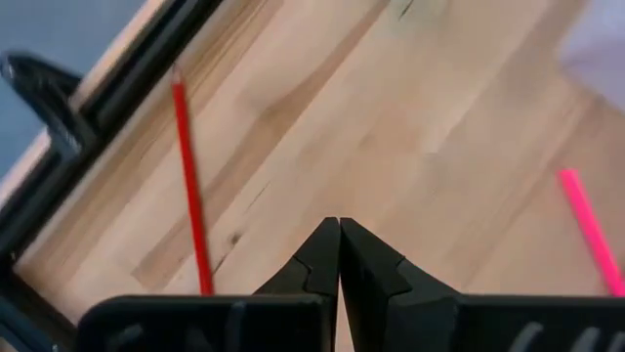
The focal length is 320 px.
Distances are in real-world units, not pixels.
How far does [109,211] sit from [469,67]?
0.273m

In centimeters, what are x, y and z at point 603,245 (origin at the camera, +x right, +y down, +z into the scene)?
(19.2, 4.5, 20.8)

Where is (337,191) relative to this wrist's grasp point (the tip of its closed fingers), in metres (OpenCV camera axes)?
(0.005, -0.011, 0.109)

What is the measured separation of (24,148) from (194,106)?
127 mm

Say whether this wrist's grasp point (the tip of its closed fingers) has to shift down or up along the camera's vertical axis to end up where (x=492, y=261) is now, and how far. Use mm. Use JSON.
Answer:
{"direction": "down", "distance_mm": 36}

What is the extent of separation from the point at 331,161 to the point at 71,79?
0.193 m

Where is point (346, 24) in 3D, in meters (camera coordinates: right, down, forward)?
(0.023, -0.110, 0.226)

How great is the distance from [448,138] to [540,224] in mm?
84

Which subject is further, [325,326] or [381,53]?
[381,53]

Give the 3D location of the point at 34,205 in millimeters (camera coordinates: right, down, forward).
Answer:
(-189, 18, 212)

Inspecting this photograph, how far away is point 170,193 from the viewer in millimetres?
222

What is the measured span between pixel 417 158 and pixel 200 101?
0.158 meters

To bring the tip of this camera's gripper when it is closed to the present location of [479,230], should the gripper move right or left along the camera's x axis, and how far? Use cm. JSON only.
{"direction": "right", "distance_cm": 10.1}

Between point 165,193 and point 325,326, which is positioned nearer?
point 325,326

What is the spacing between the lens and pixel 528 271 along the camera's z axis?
8.24 inches

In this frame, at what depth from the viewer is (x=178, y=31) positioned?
0.713 feet

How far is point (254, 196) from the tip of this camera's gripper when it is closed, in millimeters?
123

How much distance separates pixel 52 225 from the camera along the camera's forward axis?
0.224 metres

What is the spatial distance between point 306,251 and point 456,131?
18.0 cm

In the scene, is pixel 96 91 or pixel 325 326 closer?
pixel 325 326

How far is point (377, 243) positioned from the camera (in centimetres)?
8.2

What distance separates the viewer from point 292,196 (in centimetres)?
21.9

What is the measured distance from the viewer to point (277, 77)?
226mm

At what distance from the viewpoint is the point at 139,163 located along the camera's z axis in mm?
225

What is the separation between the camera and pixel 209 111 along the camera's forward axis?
0.225 m
